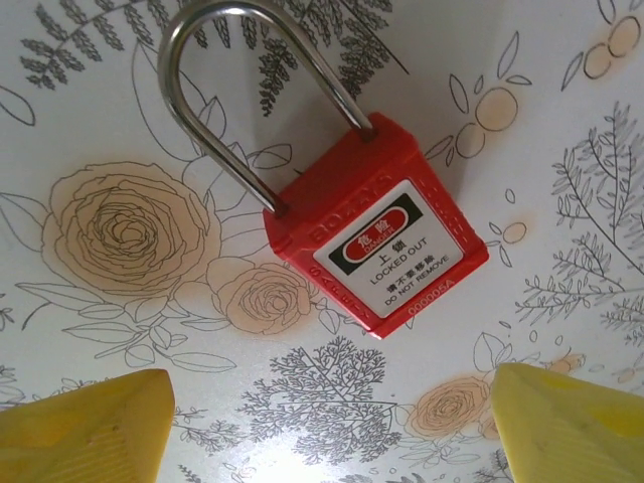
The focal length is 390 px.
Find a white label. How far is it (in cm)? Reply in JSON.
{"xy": [396, 247], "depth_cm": 9.3}
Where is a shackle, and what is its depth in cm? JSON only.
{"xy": [307, 57], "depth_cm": 7.8}
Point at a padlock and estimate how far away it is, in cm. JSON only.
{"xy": [367, 223], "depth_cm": 8.8}
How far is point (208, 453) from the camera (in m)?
0.15
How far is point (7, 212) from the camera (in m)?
0.09
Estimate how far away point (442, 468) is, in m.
0.20
